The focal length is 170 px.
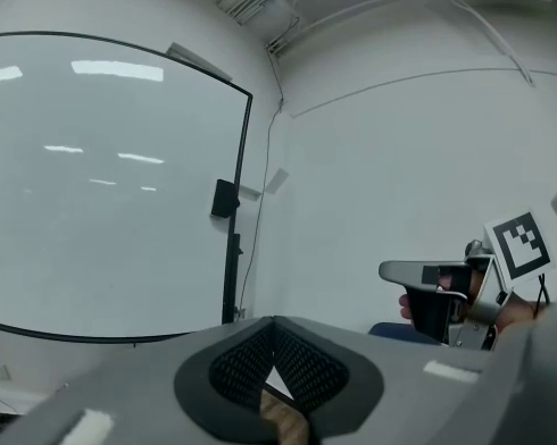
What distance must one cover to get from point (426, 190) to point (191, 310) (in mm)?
1059

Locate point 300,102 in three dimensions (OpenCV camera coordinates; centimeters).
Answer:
(18.0, -97.6, 124.5)

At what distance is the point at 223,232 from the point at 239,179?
18.6 cm

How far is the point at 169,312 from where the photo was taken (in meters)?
0.386

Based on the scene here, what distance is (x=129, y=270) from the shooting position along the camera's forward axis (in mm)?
334

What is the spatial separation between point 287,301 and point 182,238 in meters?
0.817

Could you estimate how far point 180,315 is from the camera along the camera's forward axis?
40.4cm

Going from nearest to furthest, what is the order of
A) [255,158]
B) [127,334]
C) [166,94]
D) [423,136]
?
[127,334] → [166,94] → [423,136] → [255,158]

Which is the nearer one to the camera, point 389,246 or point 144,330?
point 144,330

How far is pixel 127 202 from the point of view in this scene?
34.6 cm

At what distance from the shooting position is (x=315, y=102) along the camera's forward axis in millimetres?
1152

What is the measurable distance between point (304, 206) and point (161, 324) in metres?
0.937

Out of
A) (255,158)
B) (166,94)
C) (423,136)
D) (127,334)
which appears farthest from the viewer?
(255,158)

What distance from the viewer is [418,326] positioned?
0.155m

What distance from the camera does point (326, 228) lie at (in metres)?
0.954

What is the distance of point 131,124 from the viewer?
1.141ft

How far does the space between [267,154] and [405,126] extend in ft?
2.937

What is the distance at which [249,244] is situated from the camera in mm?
1135

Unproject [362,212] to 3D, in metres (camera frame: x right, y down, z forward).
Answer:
(0.434, -0.054, 0.843)

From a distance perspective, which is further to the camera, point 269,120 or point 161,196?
point 269,120

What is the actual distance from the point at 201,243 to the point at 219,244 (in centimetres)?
5.8

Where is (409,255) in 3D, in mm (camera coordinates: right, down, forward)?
(601, 145, 664)

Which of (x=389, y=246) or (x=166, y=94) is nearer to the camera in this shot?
(x=166, y=94)
